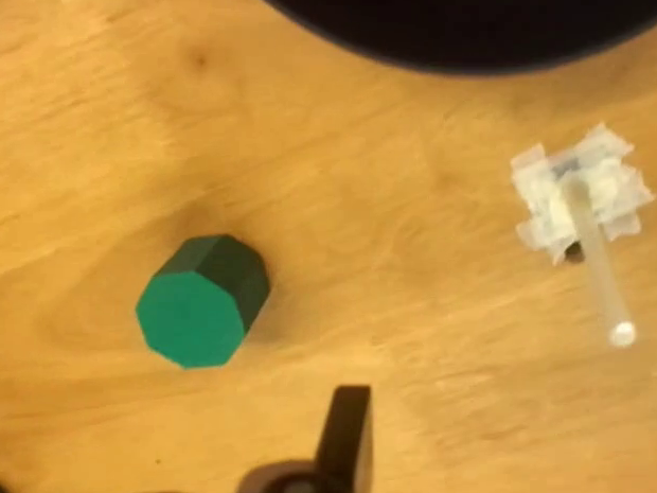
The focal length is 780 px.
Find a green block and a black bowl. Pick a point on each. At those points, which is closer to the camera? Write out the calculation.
Green block: at (203, 296), depth ~ 26.4 cm
Black bowl: at (444, 4), depth ~ 23.4 cm
Comparison: 23.4 < 26.4
Closer: black bowl
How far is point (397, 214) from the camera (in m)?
0.287
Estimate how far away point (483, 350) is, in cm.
31.3
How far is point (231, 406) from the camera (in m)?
0.331
